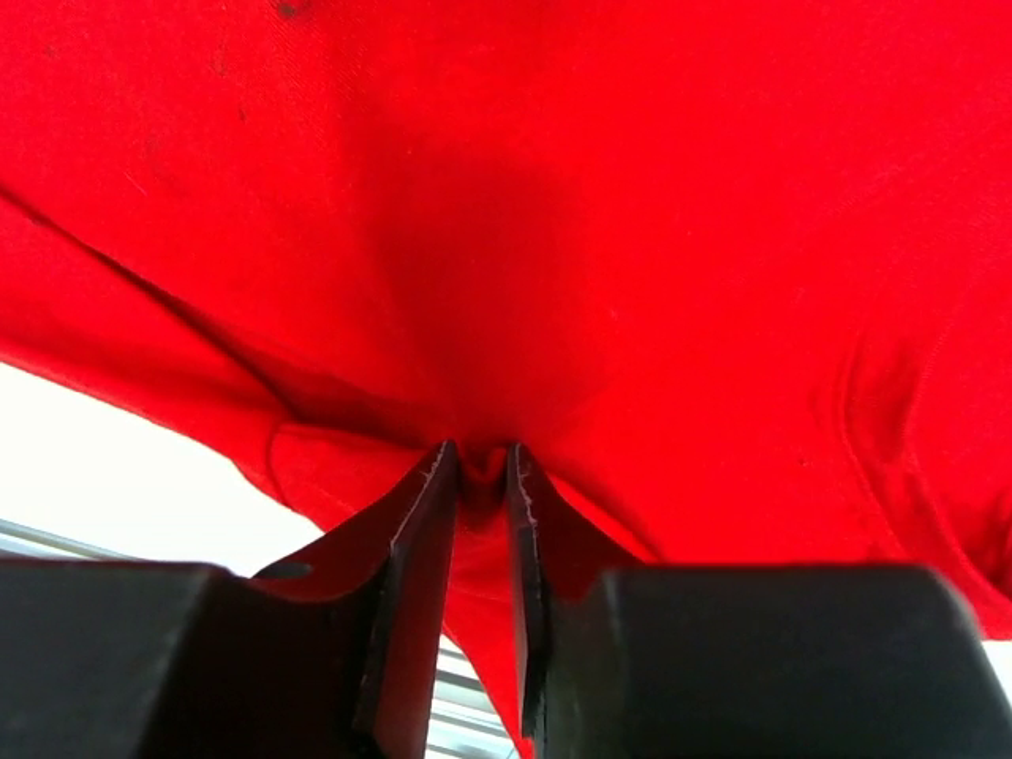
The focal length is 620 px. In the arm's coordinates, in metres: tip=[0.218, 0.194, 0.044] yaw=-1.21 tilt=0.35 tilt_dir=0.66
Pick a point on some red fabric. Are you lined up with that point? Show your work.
Red fabric: at (675, 245)
Where the gripper would land: (492, 406)
Error right in the picture ≈ 0.043 m
Error up in the picture ≈ 0.046 m
Picture right, in the arm's axes = (cos(yaw), sin(yaw)) = (cos(-1.21), sin(-1.21)) = (0.353, -0.936)
Picture up, in the arm's axes = (-sin(yaw), cos(yaw)) = (0.936, 0.353)
Move = error right × picture right + error up × picture up = 0.043 × (0.353, -0.936) + 0.046 × (0.936, 0.353) = (0.058, -0.024) m
Goal = tip + move = (0.218, 0.194) + (0.058, -0.024) = (0.276, 0.170) m
Distance to move = √(0.058² + (-0.024)²) = 0.063 m
Lined up (within 0.02 m)? 0.063 ≥ 0.02, so no
